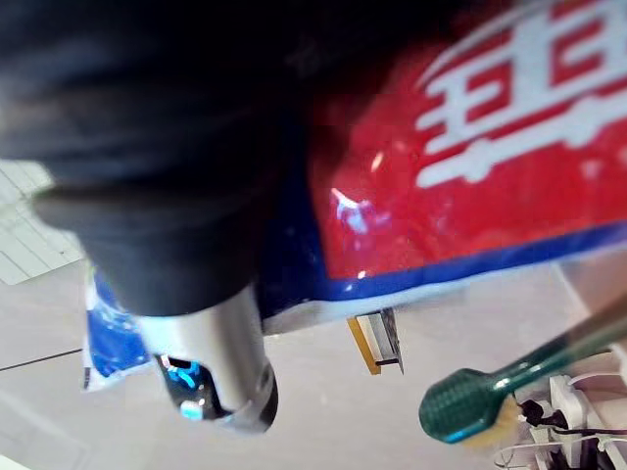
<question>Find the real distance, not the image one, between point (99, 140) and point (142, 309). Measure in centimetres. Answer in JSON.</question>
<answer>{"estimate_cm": 5.3}</answer>
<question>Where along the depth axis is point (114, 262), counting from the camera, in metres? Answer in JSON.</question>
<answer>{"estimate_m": 0.085}</answer>
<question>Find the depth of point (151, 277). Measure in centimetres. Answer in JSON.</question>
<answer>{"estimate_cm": 8.6}</answer>
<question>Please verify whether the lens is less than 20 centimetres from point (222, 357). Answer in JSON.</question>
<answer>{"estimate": true}</answer>
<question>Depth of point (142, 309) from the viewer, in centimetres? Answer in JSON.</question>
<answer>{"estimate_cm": 9.6}</answer>
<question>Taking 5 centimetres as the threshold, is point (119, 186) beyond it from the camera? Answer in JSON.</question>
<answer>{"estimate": true}</answer>
